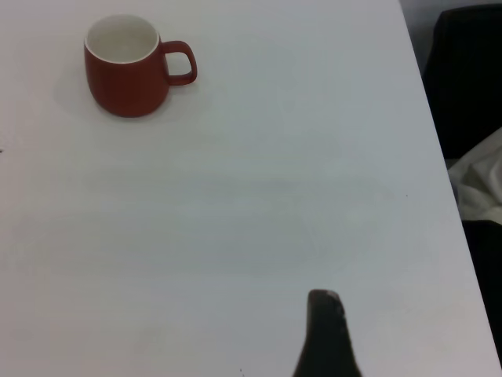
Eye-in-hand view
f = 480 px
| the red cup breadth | 10.6 centimeters |
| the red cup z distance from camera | 55.1 centimeters |
